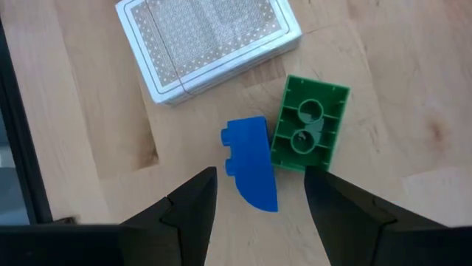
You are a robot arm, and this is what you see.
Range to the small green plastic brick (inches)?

Approx. 4.9 in

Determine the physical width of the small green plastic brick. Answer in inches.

Approx. 1.2 in

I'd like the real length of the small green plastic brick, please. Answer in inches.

Approx. 1.8 in

